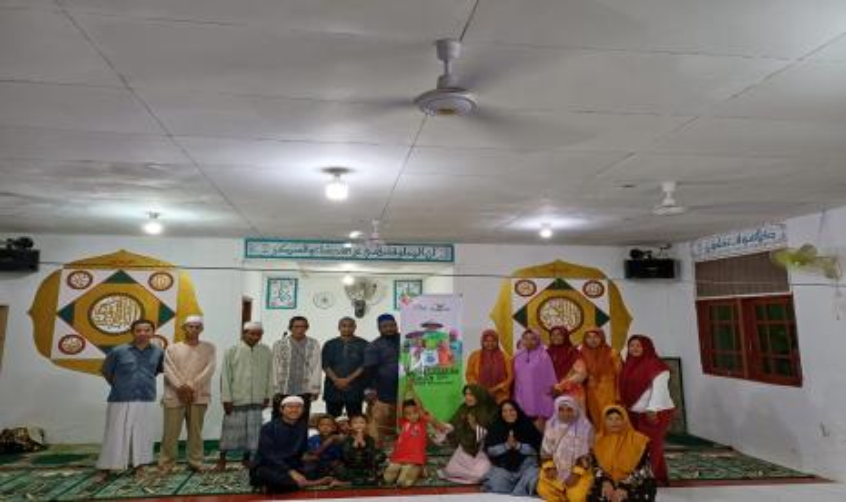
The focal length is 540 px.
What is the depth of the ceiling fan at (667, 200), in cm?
395.9
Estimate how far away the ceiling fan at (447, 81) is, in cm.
203.1
